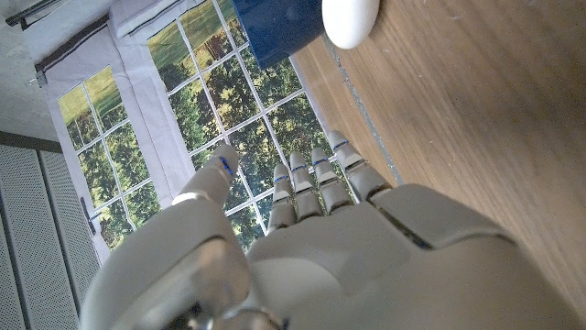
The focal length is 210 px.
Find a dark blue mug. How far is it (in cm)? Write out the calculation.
Position in the image: (281, 22)
Edge pixels: (246, 34), (320, 34)
Apparent size = 320 - 246 = 74 px
Physical size ~ 8.4 cm
Distance from the camera = focal length * physical size / apparent size = 210 * 8.4 / 74 = 23.8 cm
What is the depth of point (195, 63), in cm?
63.4
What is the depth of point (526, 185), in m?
0.116
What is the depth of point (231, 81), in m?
0.612
